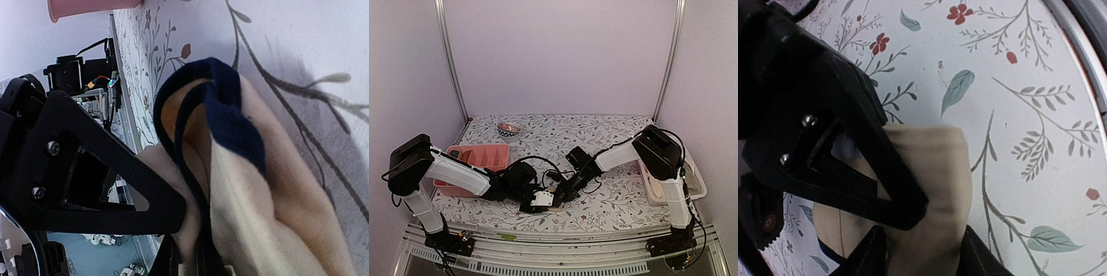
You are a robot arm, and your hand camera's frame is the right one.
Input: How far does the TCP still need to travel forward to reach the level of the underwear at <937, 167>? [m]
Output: 0.011
